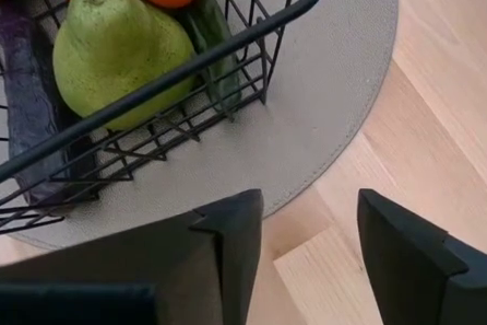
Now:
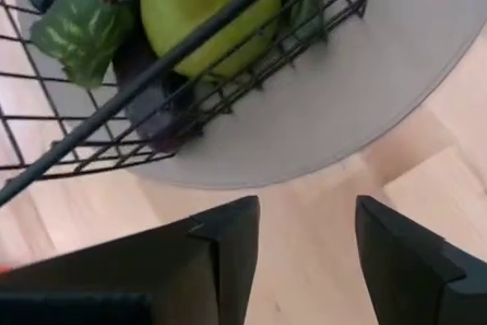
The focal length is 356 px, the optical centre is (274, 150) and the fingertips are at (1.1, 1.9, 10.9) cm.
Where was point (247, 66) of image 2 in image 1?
[155, 136]
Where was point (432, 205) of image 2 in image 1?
[316, 281]
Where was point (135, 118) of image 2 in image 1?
[26, 182]
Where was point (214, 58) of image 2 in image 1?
[127, 127]
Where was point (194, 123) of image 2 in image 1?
[91, 187]
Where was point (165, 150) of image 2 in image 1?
[53, 214]
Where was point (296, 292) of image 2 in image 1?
out of view
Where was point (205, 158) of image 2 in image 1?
[100, 224]
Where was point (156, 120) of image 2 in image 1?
[48, 185]
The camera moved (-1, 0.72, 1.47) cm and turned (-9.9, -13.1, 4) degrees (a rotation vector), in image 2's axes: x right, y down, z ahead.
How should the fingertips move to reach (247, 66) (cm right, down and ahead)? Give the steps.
Same point in image 1: (155, 136)
Lens distortion: small
Without the rotation = (155, 136) rotated by (9.9, 13.1, -4) degrees = (236, 81)
Disparity in y = 81 - 66 = 15 px
Pixels from centre = 81 - 150 = -69 px
Depth = (focal length × move down - pixels from centre × move ahead) / disparity = (356 × 0.72 - (-69) × 1.47) / 15 = (256.32 - (-101.43)) / 15 = 357.75 / 15 = 23.9 cm
Right of the camera = (x - centre x) × depth / focal length = (247 - 274) × 23.9 / 356 = -1.8 cm
Down from the camera = (y - centre y) × depth / focal length = (66 - 150) × 23.9 / 356 = -5.6 cm
Offset = (right, down, depth) - fingertips = (-1.8, -5.6, 23.9) - (1.1, 1.9, 10.9) = (-2.9, -7.5, 13.0) cm
Between the fingers? no
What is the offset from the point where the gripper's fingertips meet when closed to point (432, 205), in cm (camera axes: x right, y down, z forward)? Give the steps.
Same point in image 1: (316, 281)
Lens distortion: small, but the point shifts too little to triangulate reliably
Estimated depth ≈ 20.4 cm
Right of the camera = (x - centre x) × depth / focal length = (432 - 274) × 20.4 / 356 = 9.1 cm
Down from the camera = (y - centre y) × depth / focal length = (205 - 150) × 20.4 / 356 = 3.2 cm
Offset = (right, down, depth) - fingertips = (9.1, 3.2, 20.4) - (1.1, 1.9, 10.9) = (8.0, 1.3, 9.5) cm
Between the fingers? no
